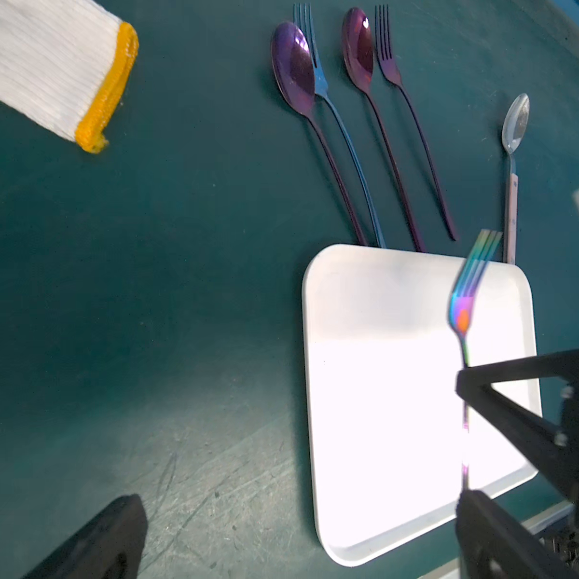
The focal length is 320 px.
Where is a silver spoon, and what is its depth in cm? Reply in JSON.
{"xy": [517, 115], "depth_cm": 39.4}
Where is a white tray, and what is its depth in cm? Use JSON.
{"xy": [382, 354], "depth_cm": 27.0}
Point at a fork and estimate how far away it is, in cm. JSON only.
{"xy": [322, 93], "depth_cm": 26.2}
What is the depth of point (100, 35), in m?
0.175
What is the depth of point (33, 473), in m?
0.159
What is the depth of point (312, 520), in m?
0.230
